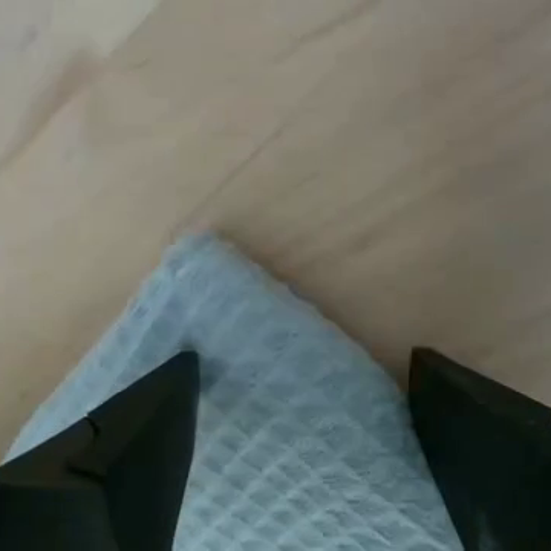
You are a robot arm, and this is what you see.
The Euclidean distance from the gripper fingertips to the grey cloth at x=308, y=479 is 0.026 m.
